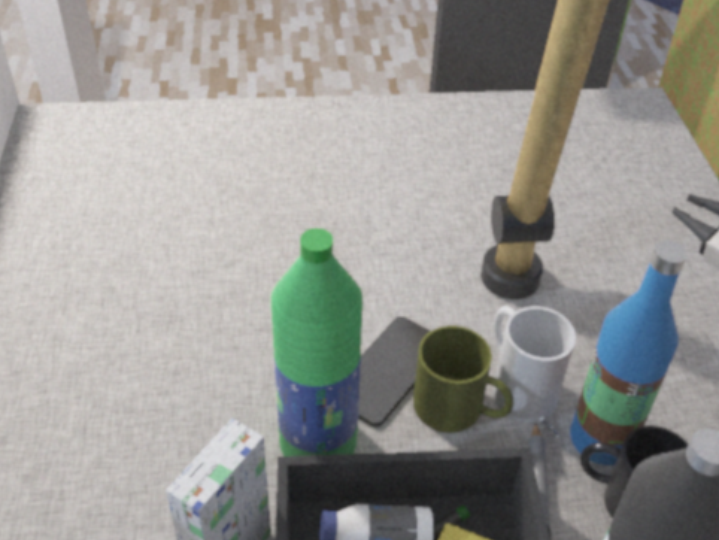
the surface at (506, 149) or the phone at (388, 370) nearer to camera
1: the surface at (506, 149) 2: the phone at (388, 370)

2

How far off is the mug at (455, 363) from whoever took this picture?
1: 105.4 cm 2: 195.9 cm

1

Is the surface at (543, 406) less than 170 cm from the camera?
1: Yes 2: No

1

